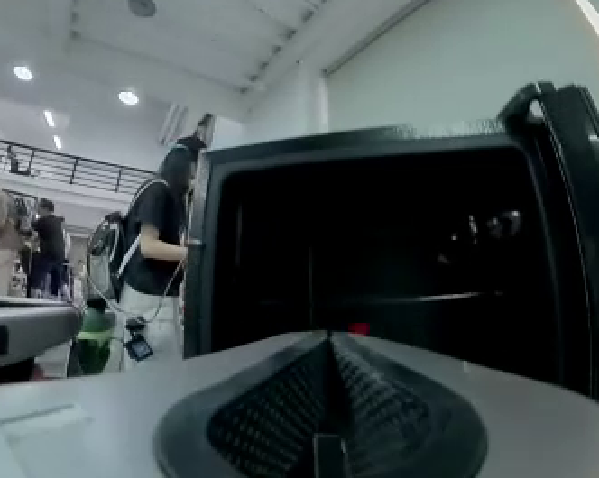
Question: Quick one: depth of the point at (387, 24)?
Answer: roughly 1414 millimeters

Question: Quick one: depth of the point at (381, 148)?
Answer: roughly 239 millimeters

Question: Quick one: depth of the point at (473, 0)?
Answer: roughly 930 millimeters

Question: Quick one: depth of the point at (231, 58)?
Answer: roughly 2153 millimeters

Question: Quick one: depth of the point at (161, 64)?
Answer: roughly 2158 millimeters

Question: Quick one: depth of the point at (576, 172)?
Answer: roughly 145 millimeters

